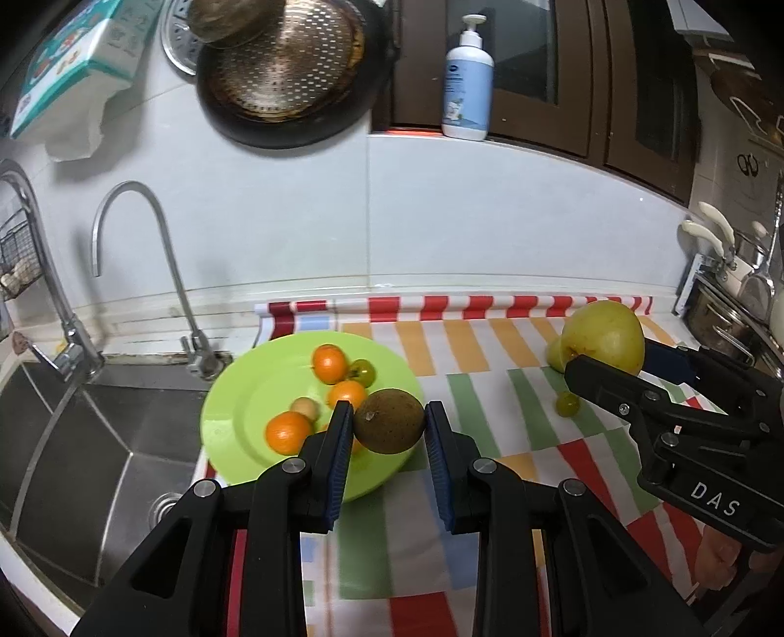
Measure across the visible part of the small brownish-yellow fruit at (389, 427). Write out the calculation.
Physical size ≈ 2.6 cm
Opposite edges: (389, 388), (389, 454)
Apparent size = 454 − 388 = 66 px
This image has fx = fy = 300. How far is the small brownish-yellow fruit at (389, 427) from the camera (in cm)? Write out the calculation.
Depth = focal length × physical size / apparent size = 300 × 2.6 / 66 = 11.8 cm
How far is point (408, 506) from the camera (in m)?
0.211
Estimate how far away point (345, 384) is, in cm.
27.7
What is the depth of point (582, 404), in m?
0.293
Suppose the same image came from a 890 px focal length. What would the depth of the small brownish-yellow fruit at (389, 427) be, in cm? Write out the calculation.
Depth = focal length × physical size / apparent size = 890 × 2.6 / 66 = 35.1 cm
